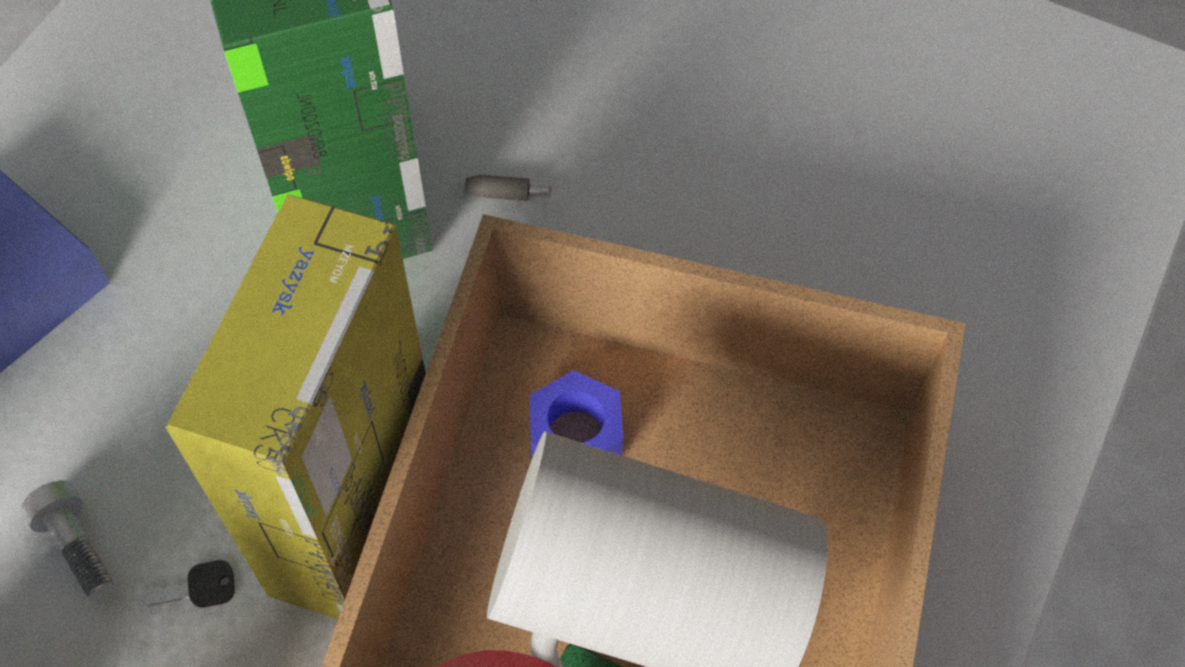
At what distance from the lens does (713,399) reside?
0.623 meters

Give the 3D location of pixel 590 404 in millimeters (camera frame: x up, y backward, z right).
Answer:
(-31, -608, -1)

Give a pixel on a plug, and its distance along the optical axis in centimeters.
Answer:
(504,187), 66.7 centimeters

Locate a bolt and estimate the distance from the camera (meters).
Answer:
(68,535), 0.574 meters

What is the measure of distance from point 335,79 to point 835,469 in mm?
265

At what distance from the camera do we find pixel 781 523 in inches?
18.89

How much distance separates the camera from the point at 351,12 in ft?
1.675

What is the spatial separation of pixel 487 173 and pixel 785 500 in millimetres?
216

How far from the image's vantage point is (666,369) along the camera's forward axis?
24.78 inches

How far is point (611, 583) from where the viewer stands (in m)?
0.460

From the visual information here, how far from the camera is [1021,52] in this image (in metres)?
0.723

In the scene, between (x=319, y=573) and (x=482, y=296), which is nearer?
(x=319, y=573)

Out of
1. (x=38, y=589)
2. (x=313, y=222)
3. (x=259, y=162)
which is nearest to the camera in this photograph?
(x=313, y=222)

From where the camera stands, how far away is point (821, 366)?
0.607 metres

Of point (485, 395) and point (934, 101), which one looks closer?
point (485, 395)

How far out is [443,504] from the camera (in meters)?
0.597

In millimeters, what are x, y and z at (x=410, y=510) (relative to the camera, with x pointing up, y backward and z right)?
(-69, -547, -71)

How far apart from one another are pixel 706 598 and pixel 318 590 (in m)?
0.166

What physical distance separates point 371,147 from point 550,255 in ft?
0.282
